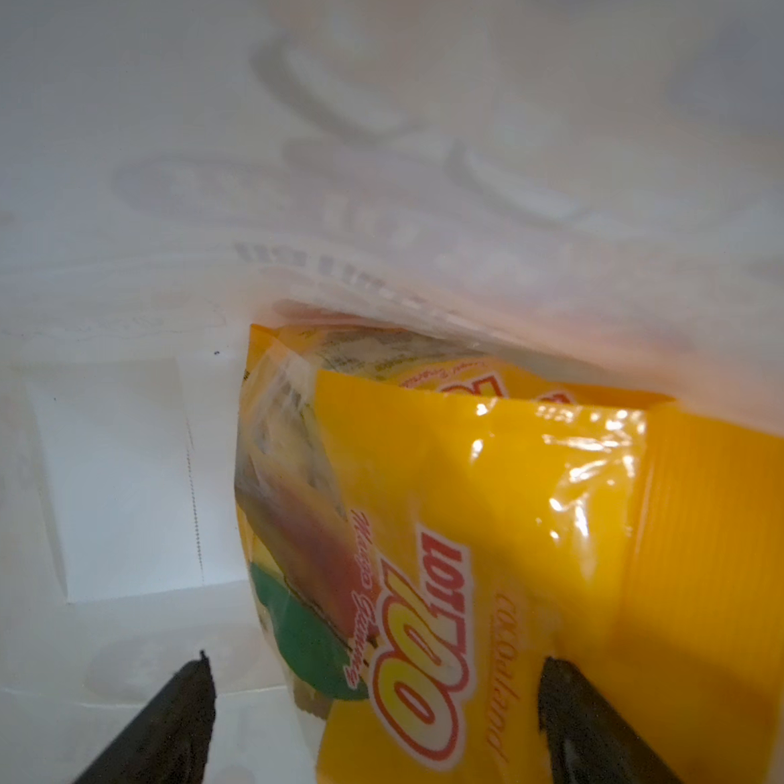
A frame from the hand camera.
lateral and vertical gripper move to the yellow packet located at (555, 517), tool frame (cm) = 3.6 to the right; 3.4 up
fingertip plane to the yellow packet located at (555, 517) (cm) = 0.9
